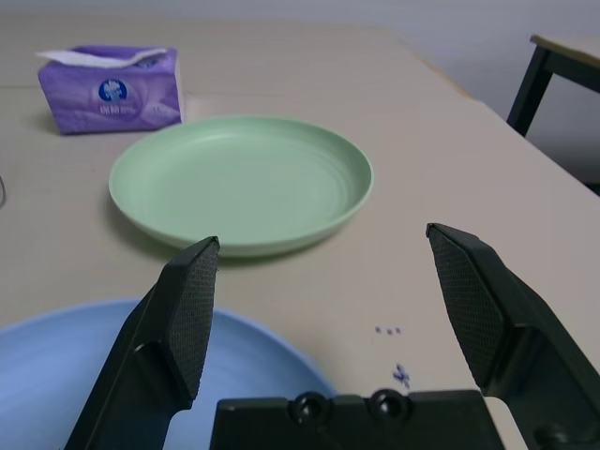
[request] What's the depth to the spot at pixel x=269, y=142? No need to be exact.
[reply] ~14 in
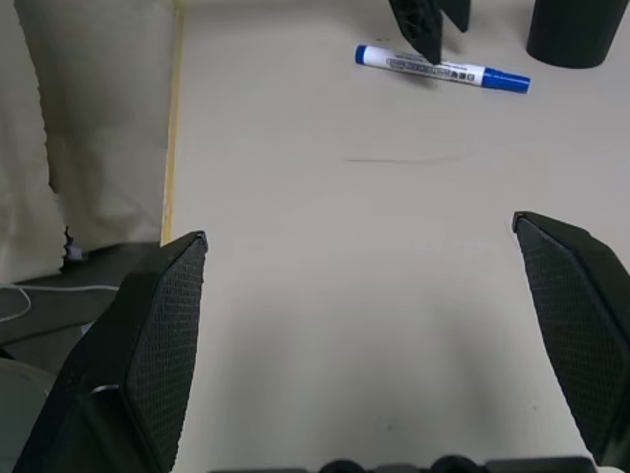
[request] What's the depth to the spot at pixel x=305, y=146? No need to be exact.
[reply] ~12 in
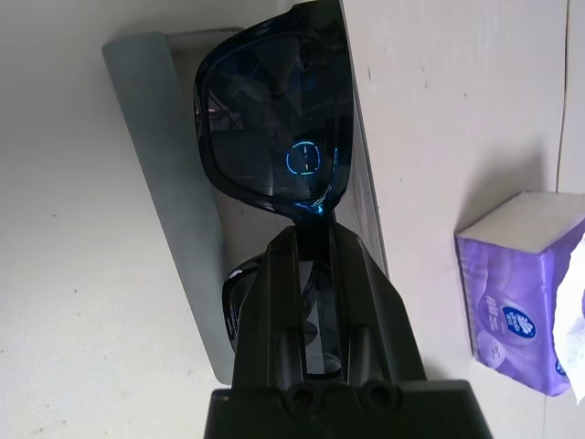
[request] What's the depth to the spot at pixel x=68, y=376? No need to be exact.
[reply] ~6 in
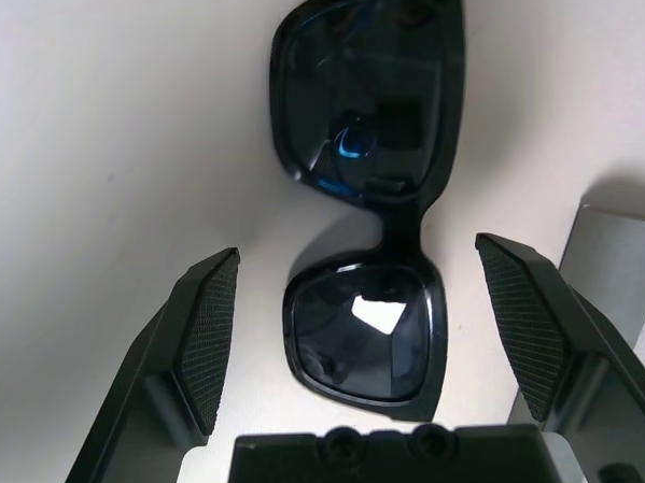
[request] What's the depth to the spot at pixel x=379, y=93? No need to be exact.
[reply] ~5 in
